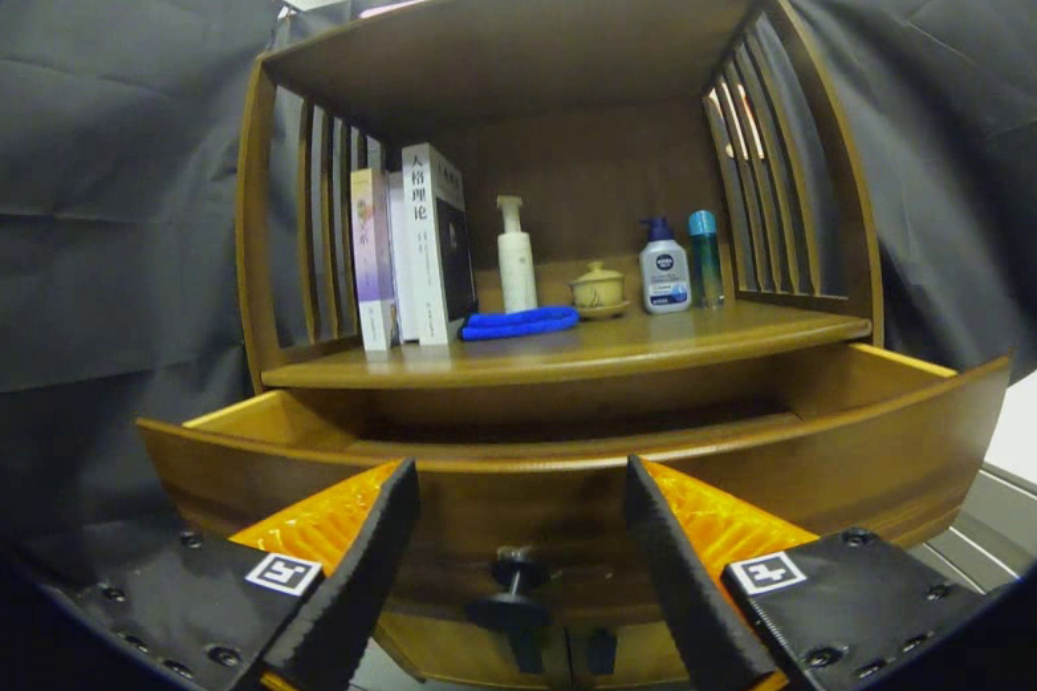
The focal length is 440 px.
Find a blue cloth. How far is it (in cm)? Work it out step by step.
Location: (557, 317)
Opposite edges: (462, 328), (578, 317)
Size in pixels = √((578 − 462)² + (328 − 317)²) = 117 px
True size ≈ 13.5 cm
Distance from the camera = focal length × true size / size in pixels = 440 × 13.5 / 117 = 50.8 cm
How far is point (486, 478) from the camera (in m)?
0.15
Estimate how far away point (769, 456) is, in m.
0.15
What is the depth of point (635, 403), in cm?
44.3
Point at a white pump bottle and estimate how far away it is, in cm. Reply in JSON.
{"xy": [511, 244], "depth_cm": 56.0}
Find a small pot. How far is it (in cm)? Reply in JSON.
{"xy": [600, 287], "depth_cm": 55.5}
